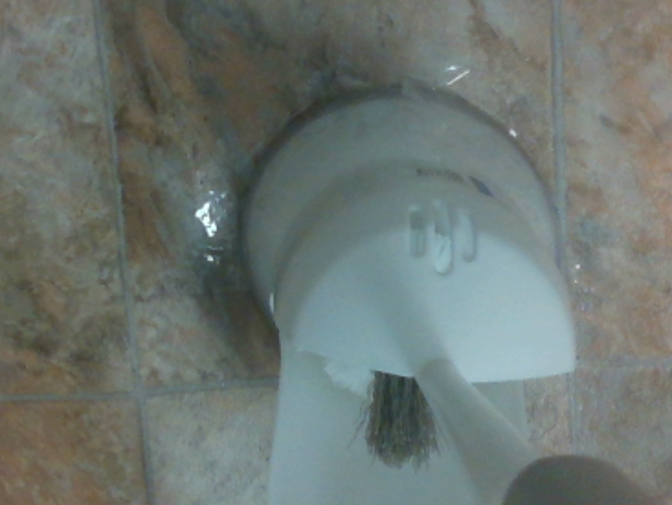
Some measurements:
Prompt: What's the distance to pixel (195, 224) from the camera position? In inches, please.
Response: Approximately 19.0 inches

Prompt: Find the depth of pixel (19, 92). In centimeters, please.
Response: Approximately 47.0 centimeters

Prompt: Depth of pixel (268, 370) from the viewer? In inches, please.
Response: Approximately 19.7 inches

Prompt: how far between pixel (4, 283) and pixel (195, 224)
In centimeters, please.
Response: Approximately 9.0 centimeters

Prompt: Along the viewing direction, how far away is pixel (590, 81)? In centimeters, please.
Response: Approximately 47.6 centimeters

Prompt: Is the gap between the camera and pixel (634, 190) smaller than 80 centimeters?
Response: Yes

